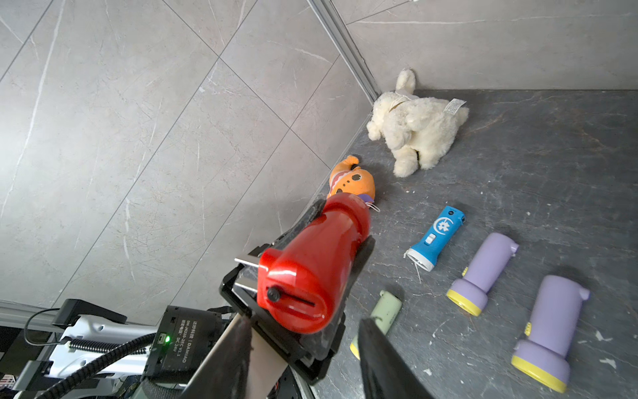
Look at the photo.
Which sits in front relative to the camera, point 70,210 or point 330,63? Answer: point 70,210
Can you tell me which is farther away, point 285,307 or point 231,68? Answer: point 231,68
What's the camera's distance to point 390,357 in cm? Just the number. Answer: 6.9
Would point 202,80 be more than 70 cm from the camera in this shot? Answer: No.
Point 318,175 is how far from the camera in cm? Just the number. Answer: 80.7
